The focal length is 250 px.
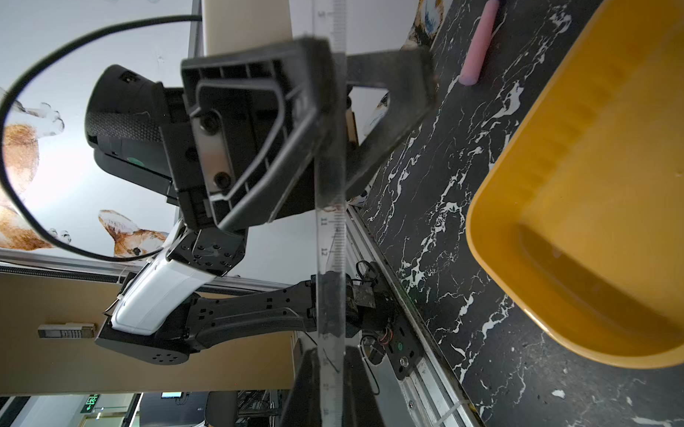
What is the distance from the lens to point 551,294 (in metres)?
0.234

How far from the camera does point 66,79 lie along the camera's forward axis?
17.41 inches

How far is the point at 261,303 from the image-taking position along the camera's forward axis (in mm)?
371

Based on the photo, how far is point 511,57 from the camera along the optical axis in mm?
348

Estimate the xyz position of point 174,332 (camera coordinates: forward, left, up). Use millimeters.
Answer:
(341, 241, -159)

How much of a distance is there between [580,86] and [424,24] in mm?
435

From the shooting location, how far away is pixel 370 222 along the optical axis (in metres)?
0.602

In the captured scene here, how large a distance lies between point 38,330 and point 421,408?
124.1 cm

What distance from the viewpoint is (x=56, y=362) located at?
86.2cm

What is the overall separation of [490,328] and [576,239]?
0.408ft

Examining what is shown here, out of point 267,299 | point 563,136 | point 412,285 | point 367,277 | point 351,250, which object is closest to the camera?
point 563,136

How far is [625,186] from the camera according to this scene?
0.221 meters

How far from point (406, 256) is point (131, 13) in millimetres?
632

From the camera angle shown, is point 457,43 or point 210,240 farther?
point 457,43

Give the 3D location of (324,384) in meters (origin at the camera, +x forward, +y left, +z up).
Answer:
(0.082, 0.006, -0.054)

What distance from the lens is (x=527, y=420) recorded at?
0.807 ft

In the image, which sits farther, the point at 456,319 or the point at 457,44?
the point at 457,44

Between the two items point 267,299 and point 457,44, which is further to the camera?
point 457,44

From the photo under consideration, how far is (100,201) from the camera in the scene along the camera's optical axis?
548 millimetres

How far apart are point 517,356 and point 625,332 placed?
93 mm

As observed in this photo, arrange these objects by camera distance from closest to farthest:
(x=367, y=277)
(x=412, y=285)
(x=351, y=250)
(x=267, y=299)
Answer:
(x=267, y=299)
(x=412, y=285)
(x=367, y=277)
(x=351, y=250)

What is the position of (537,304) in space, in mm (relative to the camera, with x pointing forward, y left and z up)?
(212, -161, -71)

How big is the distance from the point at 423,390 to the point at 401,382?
45mm
